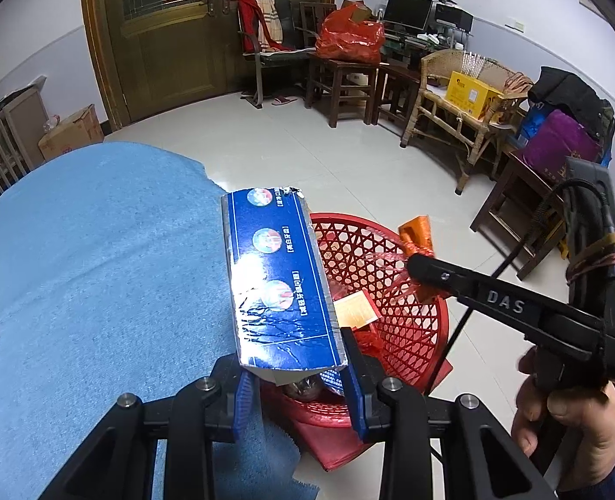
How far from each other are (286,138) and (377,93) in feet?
2.456

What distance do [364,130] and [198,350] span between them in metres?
1.843

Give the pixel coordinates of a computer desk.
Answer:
[398,40]

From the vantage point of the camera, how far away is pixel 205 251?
0.228 meters

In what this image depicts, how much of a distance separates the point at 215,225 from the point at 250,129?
1630mm

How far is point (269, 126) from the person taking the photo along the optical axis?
5.496 ft

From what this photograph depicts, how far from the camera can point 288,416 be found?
0.611ft

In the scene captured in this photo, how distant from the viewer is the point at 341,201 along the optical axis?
3.976 ft

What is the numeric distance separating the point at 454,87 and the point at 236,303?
5.327 feet

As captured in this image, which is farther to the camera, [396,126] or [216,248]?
[396,126]

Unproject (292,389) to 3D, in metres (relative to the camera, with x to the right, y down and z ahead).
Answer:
(-0.014, 0.138, 0.239)

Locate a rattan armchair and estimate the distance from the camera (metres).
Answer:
(434, 68), 1.207 metres

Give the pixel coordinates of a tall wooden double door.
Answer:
(209, 42)

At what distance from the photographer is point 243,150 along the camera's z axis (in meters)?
1.475

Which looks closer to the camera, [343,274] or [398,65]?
[343,274]

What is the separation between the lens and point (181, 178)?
296 millimetres

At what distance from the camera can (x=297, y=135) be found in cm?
159.9

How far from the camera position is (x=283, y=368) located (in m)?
0.083

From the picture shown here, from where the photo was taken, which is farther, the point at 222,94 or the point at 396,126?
the point at 222,94

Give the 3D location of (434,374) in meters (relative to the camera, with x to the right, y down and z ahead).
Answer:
(0.121, 0.115, 0.211)
